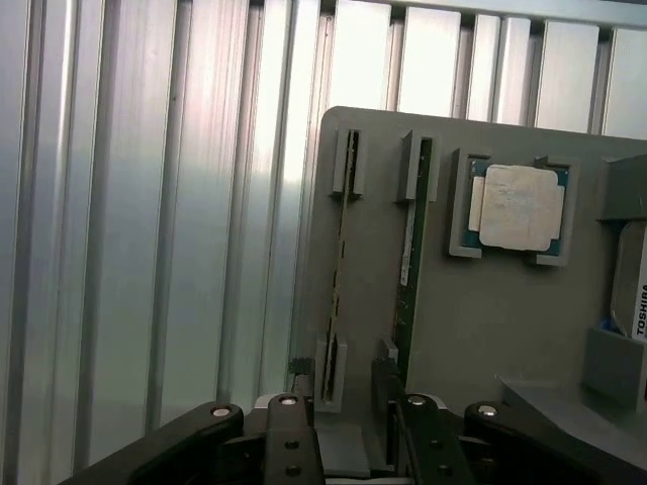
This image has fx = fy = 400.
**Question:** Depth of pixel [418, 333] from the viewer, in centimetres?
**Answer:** About 22.0 centimetres.

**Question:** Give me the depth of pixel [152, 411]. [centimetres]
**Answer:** I'd estimate 23.1 centimetres.

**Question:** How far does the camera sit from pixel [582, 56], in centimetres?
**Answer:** Estimated at 22.6 centimetres.

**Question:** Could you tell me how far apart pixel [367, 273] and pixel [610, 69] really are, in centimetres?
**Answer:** approx 18.3 centimetres

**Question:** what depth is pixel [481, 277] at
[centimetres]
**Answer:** 21.9 centimetres.

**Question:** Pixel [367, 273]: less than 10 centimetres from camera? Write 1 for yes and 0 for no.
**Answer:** 0

